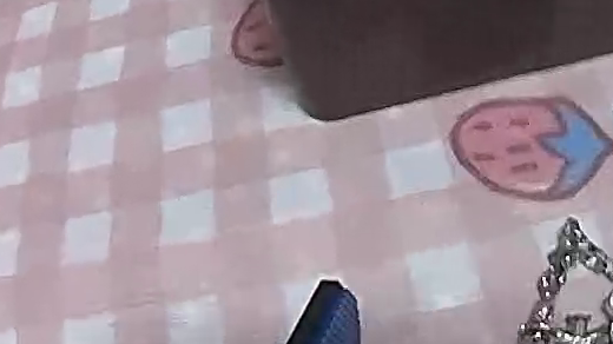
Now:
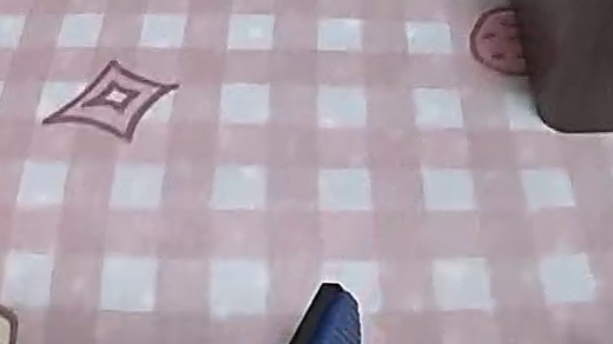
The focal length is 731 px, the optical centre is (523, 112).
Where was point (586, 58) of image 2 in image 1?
[288, 30]
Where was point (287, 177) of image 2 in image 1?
[37, 235]
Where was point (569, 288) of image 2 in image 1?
hidden
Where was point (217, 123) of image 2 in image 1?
out of view
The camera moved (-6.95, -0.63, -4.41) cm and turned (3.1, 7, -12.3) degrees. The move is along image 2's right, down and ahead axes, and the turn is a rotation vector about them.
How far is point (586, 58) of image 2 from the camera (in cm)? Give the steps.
In image 1: (288, 30)
Lens distortion: too large to triangulate
Estimated depth ≈ 16.8 cm
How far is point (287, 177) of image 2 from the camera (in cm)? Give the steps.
In image 1: (37, 235)
Lens distortion: too large to triangulate
Estimated depth ≈ 15.9 cm
